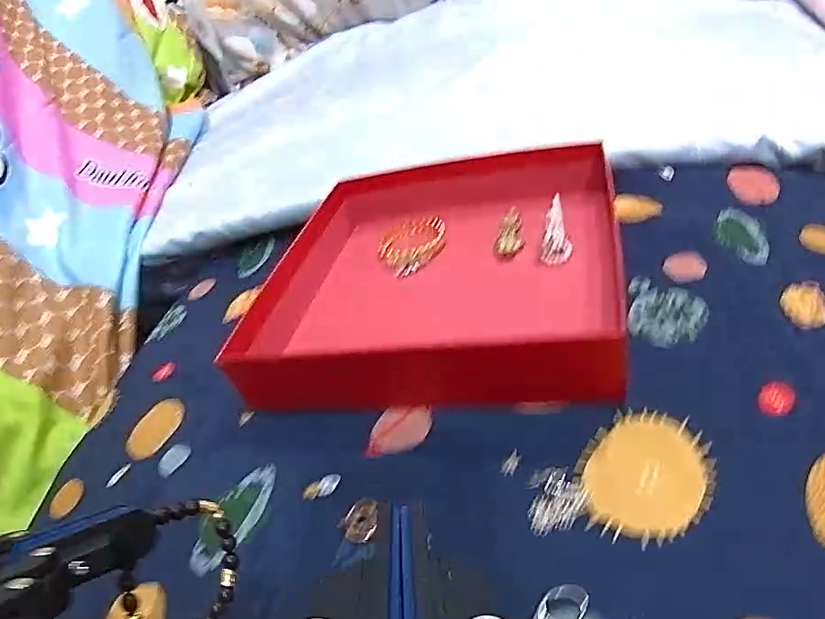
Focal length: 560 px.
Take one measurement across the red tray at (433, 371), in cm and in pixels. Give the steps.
Real size ≈ 25.6 cm
Edges: (263, 283), (622, 272)
Apparent size = sqrt((622 - 263)^2 + (283 - 272)^2) = 359 px
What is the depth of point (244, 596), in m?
0.272
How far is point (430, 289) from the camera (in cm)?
40.6
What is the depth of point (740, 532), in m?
0.210
